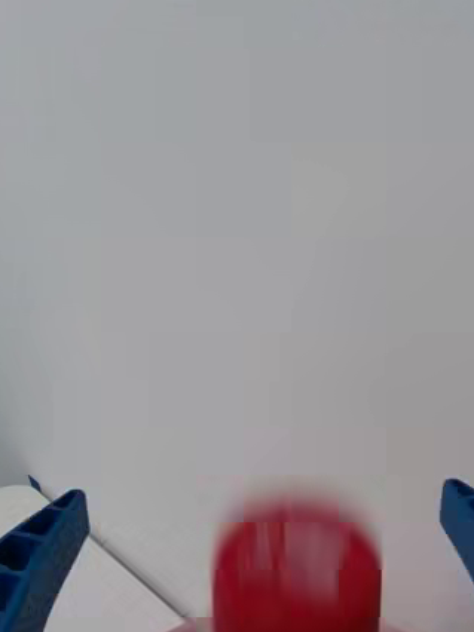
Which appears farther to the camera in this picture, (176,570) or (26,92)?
(176,570)

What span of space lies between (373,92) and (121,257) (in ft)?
0.72

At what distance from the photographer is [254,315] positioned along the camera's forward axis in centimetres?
32.4

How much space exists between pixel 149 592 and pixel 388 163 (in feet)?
1.44

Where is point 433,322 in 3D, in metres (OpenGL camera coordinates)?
(0.084, -0.003, -0.246)

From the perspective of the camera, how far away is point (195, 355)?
1.232 ft

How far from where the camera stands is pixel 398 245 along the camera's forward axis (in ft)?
0.81

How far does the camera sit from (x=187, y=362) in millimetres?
385

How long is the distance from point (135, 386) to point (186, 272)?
129mm

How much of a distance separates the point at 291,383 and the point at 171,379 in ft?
0.37

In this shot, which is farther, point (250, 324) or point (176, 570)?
point (176, 570)

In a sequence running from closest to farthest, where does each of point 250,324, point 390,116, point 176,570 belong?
point 390,116, point 250,324, point 176,570

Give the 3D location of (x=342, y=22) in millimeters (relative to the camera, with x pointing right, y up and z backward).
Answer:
(42, 117, -234)

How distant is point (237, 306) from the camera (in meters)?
0.33

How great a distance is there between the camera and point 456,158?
0.22 meters

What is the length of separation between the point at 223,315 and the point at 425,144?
15.8 cm

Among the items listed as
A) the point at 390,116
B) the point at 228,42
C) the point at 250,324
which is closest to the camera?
the point at 390,116

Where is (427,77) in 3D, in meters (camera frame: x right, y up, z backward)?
(0.071, 0.089, -0.216)

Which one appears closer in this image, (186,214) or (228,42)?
(228,42)

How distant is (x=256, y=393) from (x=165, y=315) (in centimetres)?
8.4

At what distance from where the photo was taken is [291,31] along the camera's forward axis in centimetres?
25.2

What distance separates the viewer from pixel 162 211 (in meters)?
0.35

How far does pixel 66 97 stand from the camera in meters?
0.39
